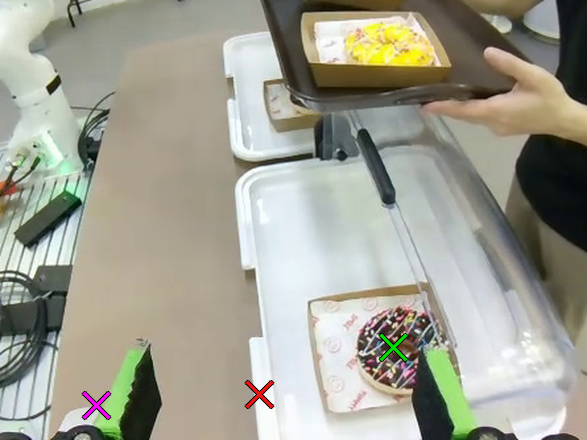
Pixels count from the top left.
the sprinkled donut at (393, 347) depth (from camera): 45 centimetres
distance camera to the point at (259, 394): 45 centimetres
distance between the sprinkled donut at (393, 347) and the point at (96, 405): 32 centimetres
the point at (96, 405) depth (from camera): 47 centimetres
